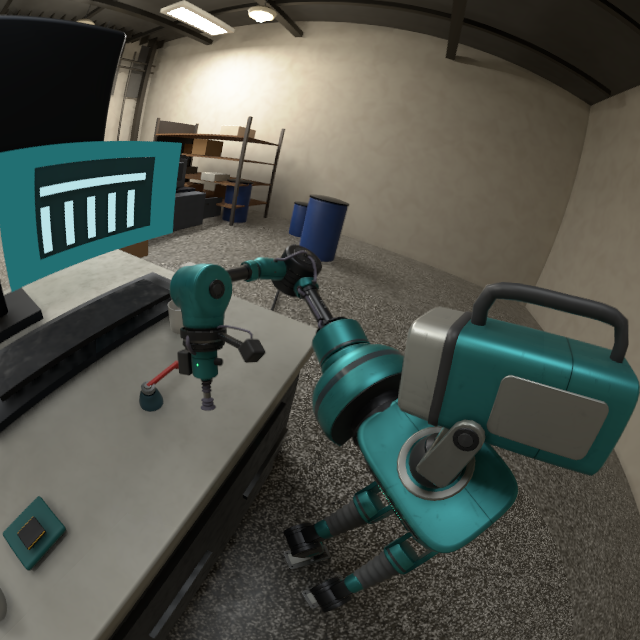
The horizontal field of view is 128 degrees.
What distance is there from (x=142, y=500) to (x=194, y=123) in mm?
8779

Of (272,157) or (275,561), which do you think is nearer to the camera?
(275,561)

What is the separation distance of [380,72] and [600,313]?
270.61 inches

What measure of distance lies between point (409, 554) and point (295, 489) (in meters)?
0.84

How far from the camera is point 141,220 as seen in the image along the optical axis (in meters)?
1.05

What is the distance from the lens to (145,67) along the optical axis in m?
5.09

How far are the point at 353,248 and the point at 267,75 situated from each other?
494.5 centimetres

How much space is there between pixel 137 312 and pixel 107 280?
0.42 m

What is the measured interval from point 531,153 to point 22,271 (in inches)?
286.01

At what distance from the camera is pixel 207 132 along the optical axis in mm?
6168

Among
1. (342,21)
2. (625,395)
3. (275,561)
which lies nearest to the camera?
(625,395)

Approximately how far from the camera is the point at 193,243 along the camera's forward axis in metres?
3.84

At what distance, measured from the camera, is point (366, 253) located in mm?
5369

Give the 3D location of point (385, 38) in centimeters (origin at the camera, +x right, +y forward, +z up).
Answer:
(142.8, 395.4, 613.8)

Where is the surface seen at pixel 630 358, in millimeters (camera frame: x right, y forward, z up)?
(3809, 1983, -472)

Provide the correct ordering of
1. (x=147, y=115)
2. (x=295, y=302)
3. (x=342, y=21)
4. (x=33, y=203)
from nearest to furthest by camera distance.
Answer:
(x=33, y=203) → (x=295, y=302) → (x=342, y=21) → (x=147, y=115)

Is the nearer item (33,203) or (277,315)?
(33,203)

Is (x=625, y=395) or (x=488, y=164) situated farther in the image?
(x=488, y=164)

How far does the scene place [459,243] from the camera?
5.52 m

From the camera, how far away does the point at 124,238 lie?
1002 mm

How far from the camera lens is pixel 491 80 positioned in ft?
12.11

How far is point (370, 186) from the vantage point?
565.2cm

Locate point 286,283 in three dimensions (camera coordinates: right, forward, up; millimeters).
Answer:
(-72, 604, 78)
